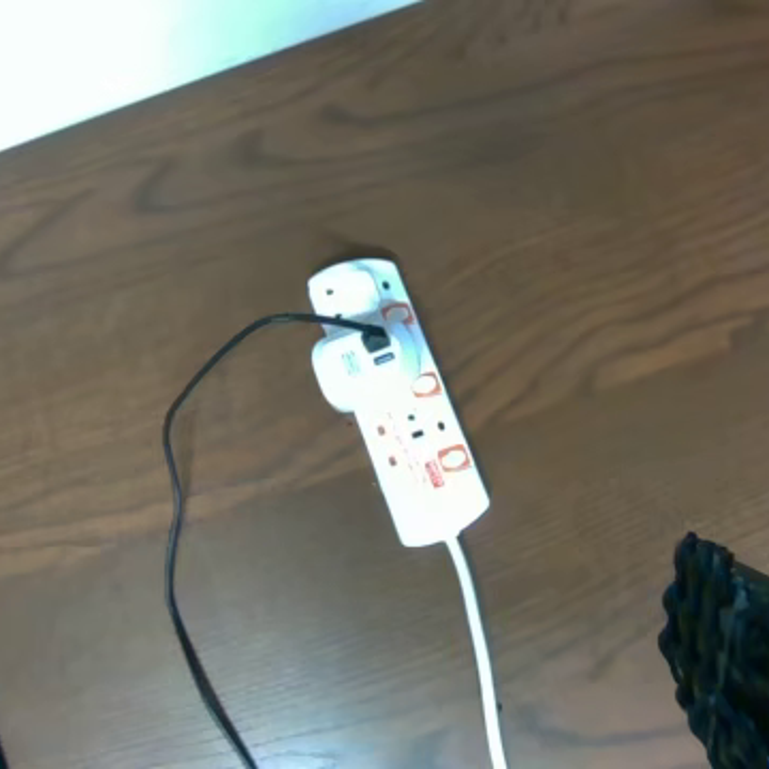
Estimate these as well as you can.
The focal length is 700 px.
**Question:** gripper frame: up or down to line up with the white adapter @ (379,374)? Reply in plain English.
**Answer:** For pointing at the white adapter @ (379,374), the required vertical shift in the gripper's frame is down.

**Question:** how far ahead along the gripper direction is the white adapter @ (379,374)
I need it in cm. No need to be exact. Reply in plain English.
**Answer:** The forward offset of the white adapter @ (379,374) from the gripper's fingertips along the tool axis is 34 cm.

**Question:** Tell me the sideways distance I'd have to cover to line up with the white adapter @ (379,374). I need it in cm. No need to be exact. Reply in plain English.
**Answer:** In the left-right direction, the white adapter @ (379,374) is displaced from the claw by 5 cm right.

